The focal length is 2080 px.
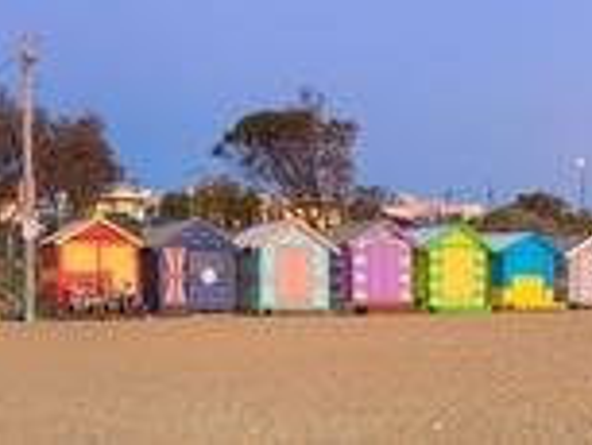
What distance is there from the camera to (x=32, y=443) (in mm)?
13275

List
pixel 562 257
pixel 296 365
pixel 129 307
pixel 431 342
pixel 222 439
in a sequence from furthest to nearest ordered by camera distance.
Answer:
1. pixel 562 257
2. pixel 129 307
3. pixel 431 342
4. pixel 296 365
5. pixel 222 439

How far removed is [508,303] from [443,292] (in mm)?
2155

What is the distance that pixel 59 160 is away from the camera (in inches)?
2445

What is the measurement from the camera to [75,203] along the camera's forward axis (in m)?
61.5

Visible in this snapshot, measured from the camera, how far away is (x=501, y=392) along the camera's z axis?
1759 centimetres

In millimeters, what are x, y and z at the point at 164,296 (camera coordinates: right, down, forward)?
(-2138, 1205, 34415)

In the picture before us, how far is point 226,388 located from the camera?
17805 millimetres

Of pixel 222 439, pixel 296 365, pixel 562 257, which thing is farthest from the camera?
pixel 562 257

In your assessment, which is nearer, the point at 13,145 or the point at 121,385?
the point at 121,385

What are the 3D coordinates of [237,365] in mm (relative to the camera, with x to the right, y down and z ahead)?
(-574, 1436, 20990)

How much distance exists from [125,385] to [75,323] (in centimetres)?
1136

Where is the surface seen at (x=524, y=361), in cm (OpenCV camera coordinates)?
(246, 150, 2231)

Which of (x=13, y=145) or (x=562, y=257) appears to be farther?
(x=13, y=145)

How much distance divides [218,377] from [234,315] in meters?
14.5

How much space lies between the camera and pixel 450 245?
126 feet

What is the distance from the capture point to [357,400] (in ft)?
54.6

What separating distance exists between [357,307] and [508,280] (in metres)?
4.41

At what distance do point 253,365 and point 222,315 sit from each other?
12616mm

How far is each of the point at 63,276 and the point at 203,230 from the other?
2.98 metres

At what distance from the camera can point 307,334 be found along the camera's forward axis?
27.3m

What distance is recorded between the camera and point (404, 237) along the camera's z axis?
125 feet

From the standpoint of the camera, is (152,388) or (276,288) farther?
(276,288)
